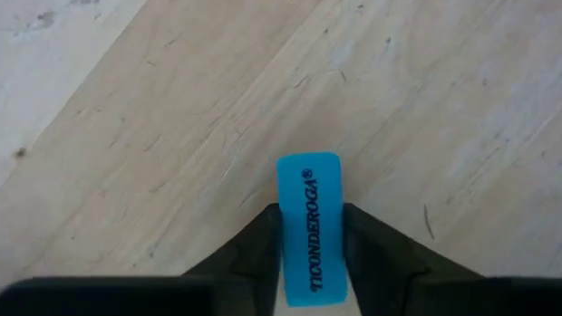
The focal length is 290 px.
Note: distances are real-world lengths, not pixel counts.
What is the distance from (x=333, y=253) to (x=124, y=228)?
0.075 metres

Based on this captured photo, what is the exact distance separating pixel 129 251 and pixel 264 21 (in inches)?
3.75

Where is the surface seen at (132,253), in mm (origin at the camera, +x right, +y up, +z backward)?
(-54, -35, -106)

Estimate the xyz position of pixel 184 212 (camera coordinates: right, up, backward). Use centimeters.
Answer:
(-3.5, -2.0, -10.5)

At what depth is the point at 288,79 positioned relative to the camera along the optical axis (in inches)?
4.04

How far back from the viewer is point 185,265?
0.107 metres

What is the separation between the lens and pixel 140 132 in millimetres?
103

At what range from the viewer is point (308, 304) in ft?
0.314

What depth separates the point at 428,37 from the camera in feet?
0.336

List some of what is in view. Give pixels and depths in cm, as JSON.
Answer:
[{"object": "light-blue block", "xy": [311, 226], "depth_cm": 9.5}]

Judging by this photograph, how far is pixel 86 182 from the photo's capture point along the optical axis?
0.104m

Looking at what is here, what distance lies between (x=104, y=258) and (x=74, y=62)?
70 mm

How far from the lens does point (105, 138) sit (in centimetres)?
10.3

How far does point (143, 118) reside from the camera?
0.103m

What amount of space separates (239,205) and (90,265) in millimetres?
60
